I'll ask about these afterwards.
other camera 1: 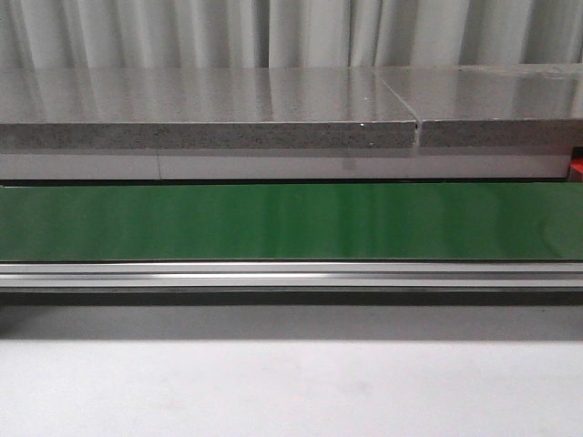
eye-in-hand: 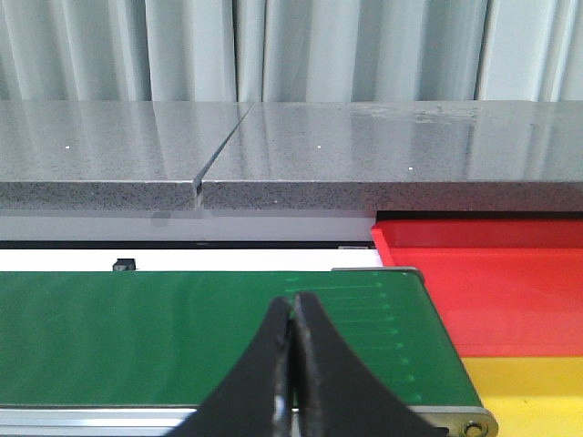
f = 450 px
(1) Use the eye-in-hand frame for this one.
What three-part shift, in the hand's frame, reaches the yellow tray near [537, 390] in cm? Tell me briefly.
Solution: You'd move 18.6 cm right, 18.1 cm down and 17.8 cm forward.
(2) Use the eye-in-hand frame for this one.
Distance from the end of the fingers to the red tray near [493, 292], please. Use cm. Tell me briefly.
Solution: I'd put it at 43.0 cm.
